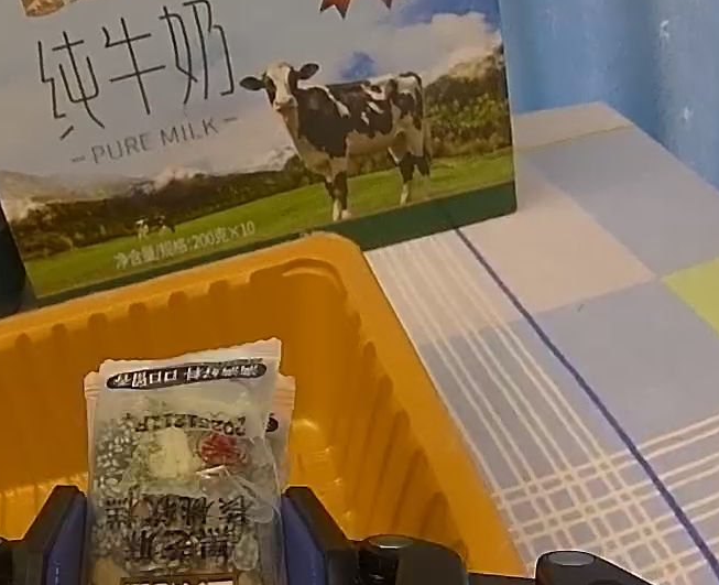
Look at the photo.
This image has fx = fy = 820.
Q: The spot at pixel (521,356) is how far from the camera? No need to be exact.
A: Looks like 36 cm.
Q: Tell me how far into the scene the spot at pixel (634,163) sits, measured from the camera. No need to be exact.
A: I'd say 50 cm.
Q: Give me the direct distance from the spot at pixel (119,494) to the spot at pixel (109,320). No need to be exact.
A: Roughly 17 cm in a straight line.
